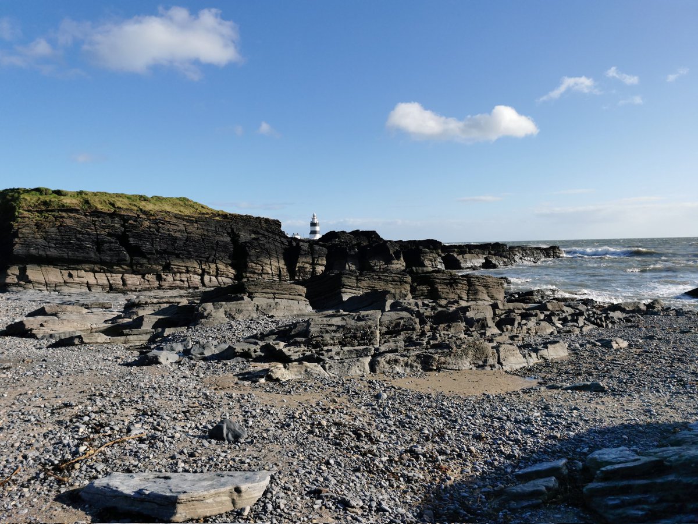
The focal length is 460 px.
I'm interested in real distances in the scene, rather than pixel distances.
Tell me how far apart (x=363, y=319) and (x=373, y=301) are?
6017 millimetres

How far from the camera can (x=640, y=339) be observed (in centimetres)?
1867

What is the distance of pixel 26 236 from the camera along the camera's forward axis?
110 ft

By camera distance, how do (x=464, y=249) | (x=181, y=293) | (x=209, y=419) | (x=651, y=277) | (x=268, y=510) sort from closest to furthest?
(x=268, y=510) → (x=209, y=419) → (x=181, y=293) → (x=651, y=277) → (x=464, y=249)

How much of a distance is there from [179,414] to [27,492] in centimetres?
281

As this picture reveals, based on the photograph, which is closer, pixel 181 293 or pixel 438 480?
pixel 438 480

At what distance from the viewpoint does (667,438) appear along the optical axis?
25.6 ft

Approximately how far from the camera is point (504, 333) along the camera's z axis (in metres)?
17.6

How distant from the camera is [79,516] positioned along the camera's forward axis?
518 centimetres

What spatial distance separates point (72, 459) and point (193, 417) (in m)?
2.11

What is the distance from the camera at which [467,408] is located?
377 inches

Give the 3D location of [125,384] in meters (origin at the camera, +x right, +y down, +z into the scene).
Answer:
(-4.94, 2.71, 10.23)

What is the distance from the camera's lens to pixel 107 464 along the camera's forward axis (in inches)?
248

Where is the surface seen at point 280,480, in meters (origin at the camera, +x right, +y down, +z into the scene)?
(-0.91, 2.88, 6.11)

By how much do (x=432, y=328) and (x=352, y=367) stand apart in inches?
208

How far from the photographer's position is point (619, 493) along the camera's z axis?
574 centimetres

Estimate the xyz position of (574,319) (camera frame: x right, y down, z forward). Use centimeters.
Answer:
(1098, 279, 2252)

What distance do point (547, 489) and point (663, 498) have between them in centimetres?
135

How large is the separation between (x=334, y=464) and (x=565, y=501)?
3.17 metres

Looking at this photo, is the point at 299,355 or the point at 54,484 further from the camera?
the point at 299,355

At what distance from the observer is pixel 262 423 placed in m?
8.09

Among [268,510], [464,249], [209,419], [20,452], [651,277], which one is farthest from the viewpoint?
[464,249]

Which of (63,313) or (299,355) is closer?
(299,355)
